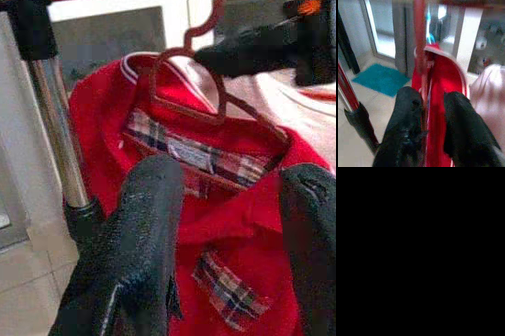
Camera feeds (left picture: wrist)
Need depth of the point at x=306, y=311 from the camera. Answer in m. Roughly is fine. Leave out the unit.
0.08
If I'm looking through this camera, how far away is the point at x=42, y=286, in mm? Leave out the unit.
1138
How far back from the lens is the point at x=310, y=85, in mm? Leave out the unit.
241
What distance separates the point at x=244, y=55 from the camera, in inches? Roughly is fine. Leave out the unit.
10
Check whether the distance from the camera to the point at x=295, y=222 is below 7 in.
Yes.
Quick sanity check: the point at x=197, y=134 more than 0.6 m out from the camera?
No.
